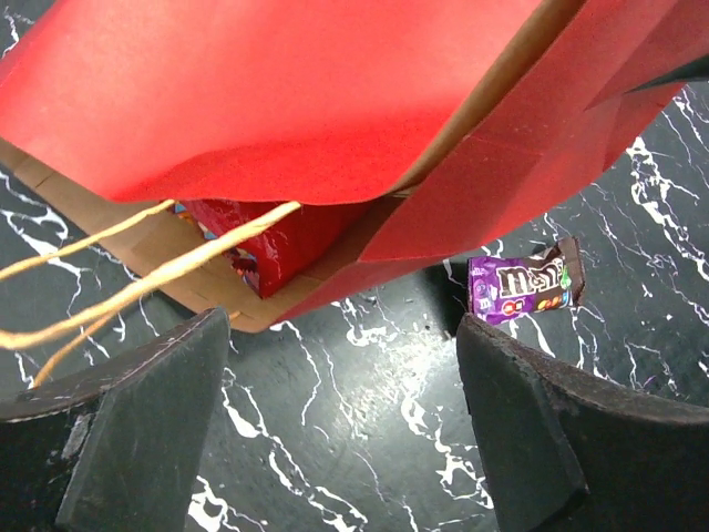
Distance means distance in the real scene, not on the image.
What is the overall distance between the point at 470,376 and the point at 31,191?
29.8cm

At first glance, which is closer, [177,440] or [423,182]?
[177,440]

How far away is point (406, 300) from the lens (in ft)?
1.119

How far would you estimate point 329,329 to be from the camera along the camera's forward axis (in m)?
0.321

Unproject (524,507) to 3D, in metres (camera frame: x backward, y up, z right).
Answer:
(-0.094, -0.052, 0.039)

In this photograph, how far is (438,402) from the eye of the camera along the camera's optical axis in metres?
0.334

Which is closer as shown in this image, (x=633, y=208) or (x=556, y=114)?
(x=556, y=114)

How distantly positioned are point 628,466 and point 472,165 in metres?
0.096

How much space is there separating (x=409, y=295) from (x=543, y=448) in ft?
0.846

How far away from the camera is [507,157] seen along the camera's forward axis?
0.138 metres

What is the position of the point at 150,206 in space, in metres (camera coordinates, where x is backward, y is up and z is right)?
(-0.297, 0.043, -0.135)

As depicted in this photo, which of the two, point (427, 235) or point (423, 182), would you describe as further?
point (427, 235)

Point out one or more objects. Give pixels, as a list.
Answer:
- twine handles (173, 269)
- red chip bag (258, 241)

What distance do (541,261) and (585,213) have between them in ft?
0.278

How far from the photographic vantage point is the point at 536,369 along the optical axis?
94mm

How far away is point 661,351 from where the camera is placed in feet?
1.325

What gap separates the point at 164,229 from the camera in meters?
0.293

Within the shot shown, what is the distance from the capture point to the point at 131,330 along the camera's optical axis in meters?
0.284
